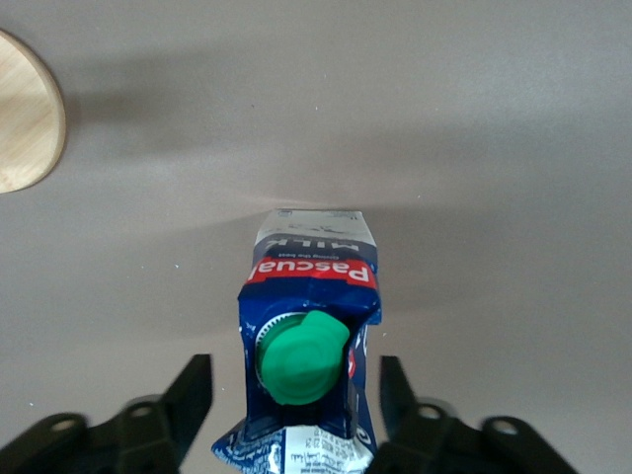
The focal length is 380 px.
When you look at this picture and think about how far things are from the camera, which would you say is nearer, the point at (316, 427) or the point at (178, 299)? the point at (316, 427)
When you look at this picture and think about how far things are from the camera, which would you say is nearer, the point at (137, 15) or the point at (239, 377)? the point at (137, 15)
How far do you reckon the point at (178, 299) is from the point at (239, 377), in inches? 3.7 in
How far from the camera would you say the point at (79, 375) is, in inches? 14.1 in
